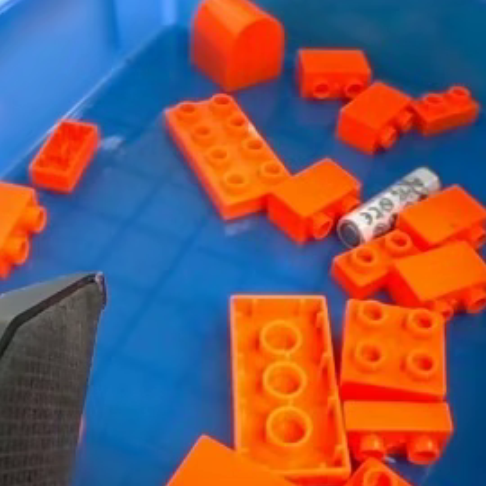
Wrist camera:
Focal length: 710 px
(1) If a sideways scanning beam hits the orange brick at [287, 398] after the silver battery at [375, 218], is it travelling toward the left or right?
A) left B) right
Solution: A
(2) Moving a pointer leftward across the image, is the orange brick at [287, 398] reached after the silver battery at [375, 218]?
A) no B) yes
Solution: B
